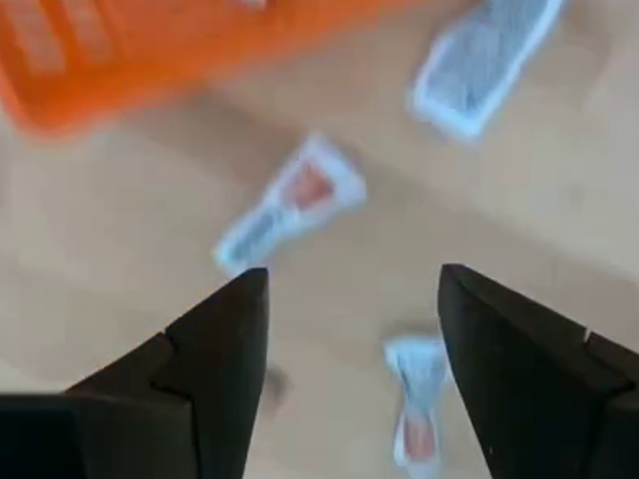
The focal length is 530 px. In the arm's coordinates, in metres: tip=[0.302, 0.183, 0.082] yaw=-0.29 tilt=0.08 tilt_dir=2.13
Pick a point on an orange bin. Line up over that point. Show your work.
Orange bin: pixel (72, 47)
Where the gripper would land: (345, 180)
Offset right in the image ≈ -0.080 m
Offset up in the image ≈ 0.046 m
Image right, in the arm's axes = (cos(yaw), sin(yaw)) = (cos(-0.29), sin(-0.29)) = (0.958, -0.286)
Image up, in the arm's axes = (-sin(yaw), cos(yaw)) = (0.286, 0.958)
Move = offset right × image right + offset up × image up = -0.080 × (0.958, -0.286) + 0.046 × (0.286, 0.958) = (-0.063, 0.067) m
Goal = tip + move = (0.302, 0.183) + (-0.063, 0.067) = (0.239, 0.250) m
Length of the move = √((-0.063)² + 0.067²) = 0.092 m
Already lined up (within 0.02 m)? 0.092 ≥ 0.02, so no
